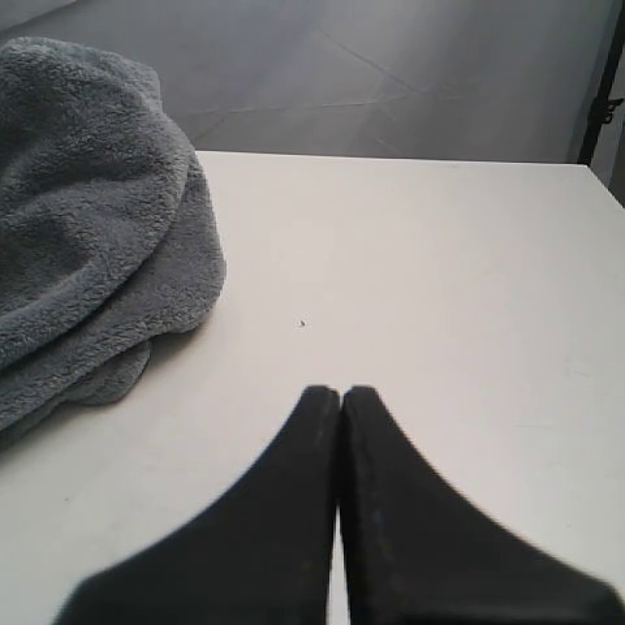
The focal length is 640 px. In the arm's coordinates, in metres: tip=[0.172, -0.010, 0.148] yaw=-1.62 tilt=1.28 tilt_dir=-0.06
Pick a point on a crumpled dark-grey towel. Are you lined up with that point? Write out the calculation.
Crumpled dark-grey towel: pixel (46, 246)
Spot straight below the gripper: below the image
Offset right in the image: about -0.148 m
Offset up in the image: about 0.211 m
Image right, in the arm's axes = (cos(yaw), sin(yaw)) = (cos(-1.62), sin(-1.62)) = (-0.049, -0.999)
Image up, in the arm's axes = (-sin(yaw), cos(yaw)) = (0.999, -0.049)
Move = offset right * image right + offset up * image up = -0.148 * (-0.049, -0.999) + 0.211 * (0.999, -0.049) = (0.218, 0.138) m
New position = tip + move = (0.172, -0.010) + (0.218, 0.138) = (0.390, 0.128) m
Distance to move = sqrt(0.218^2 + 0.138^2) = 0.258 m
Lined up (within 0.02 m)? 0.258 >= 0.02, so no
